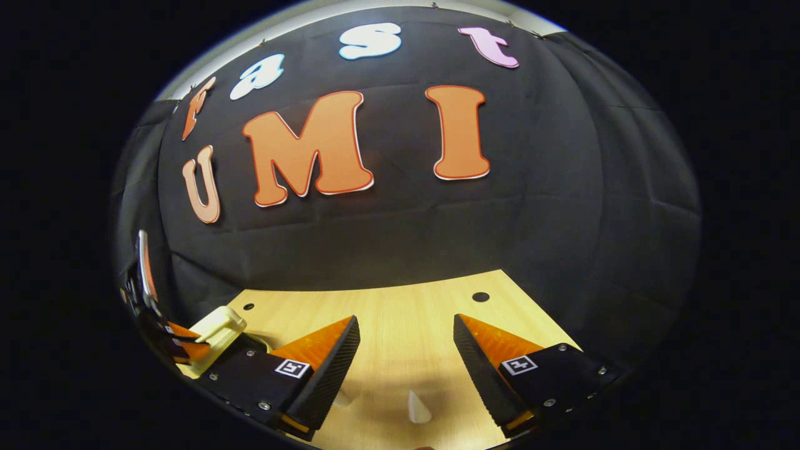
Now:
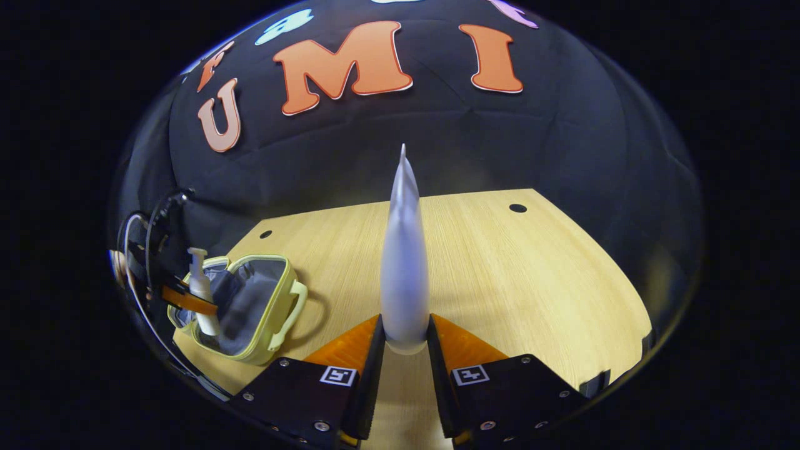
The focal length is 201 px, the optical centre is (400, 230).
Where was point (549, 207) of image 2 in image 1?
[513, 292]
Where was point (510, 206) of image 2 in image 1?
[473, 295]
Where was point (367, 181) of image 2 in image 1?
[338, 274]
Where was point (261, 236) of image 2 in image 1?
[245, 307]
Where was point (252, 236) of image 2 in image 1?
[237, 305]
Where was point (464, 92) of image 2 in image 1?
[426, 186]
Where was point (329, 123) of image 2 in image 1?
[298, 220]
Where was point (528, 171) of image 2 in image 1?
[496, 254]
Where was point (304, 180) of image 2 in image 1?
[281, 266]
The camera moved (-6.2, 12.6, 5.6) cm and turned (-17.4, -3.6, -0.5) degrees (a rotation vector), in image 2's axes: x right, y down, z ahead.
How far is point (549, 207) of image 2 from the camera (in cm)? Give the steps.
Match in image 1: (513, 292)
Lens distortion: too large to triangulate
Depth by eye ≈ 46.9 cm
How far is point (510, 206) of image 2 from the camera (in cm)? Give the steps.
Match in image 1: (473, 295)
Lens distortion: too large to triangulate
Depth by eye ≈ 50.8 cm
